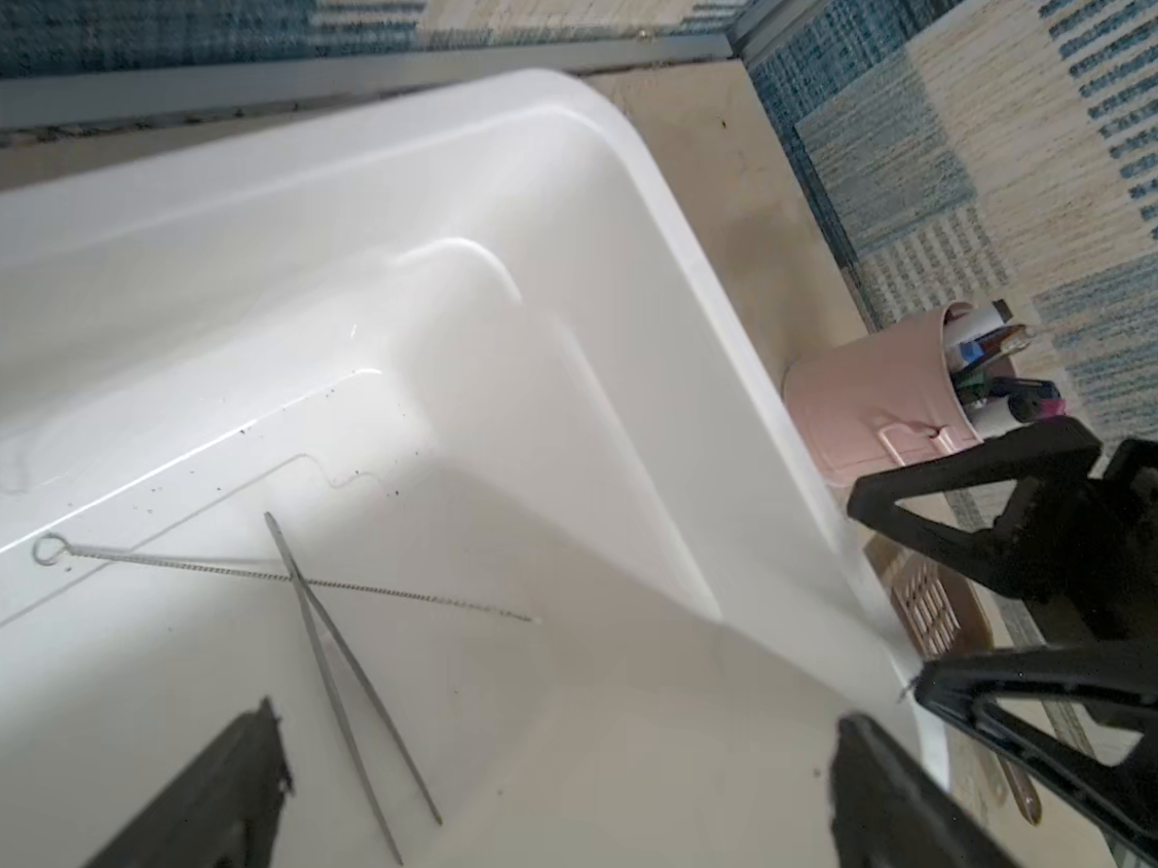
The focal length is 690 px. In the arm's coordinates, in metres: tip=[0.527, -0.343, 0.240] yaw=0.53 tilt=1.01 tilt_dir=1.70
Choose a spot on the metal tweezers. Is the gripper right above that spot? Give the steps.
Metal tweezers: pixel (309, 602)
Spot straight below the gripper: (244, 723)
Error right in the image ~ 0.017 m
Error up in the image ~ 0.041 m
Image right, in the arm's axes = (cos(yaw), sin(yaw)) = (cos(0.53), sin(0.53)) = (0.863, 0.506)
Image up, in the arm's axes = (-sin(yaw), cos(yaw)) = (-0.506, 0.863)
Move = error right * image right + error up * image up = 0.017 * (0.863, 0.506) + 0.041 * (-0.506, 0.863) = (-0.006, 0.044) m
Goal = tip + move = (0.527, -0.343) + (-0.006, 0.044) = (0.521, -0.299) m
Length of the move = sqrt((-0.006)**2 + 0.044**2) = 0.044 m
Lined up (within 0.02 m)? 0.044 >= 0.02, so no
